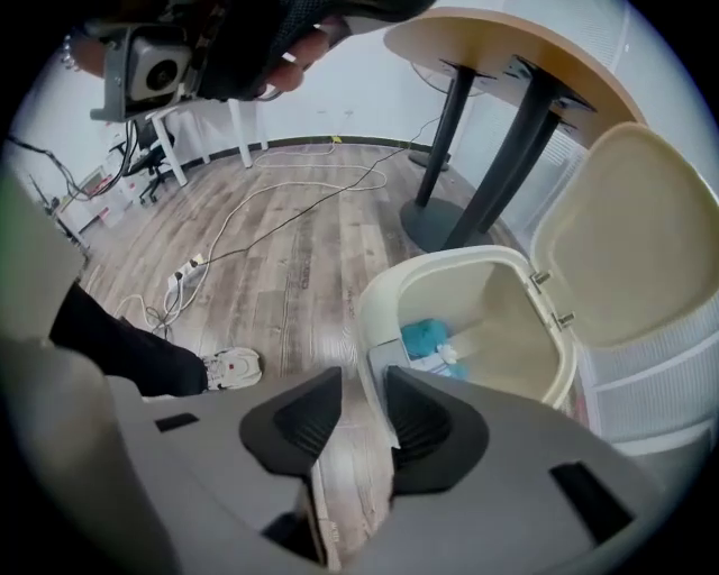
**What distance separates pixel (408, 154) from the camera? A rough figure will do.**
about 1364 millimeters

**Find the real distance, not the image one, between pixel (281, 143) and pixel (408, 154). A rough figure will do.**
about 1247 millimeters

**What's the distance between pixel (447, 263) and the cream trash bin near (382, 295)? A rough figure will do.**
about 98 millimeters

**Pixel (279, 228) is how far from pixel (387, 175)? A rough figure will do.**
about 818 millimeters

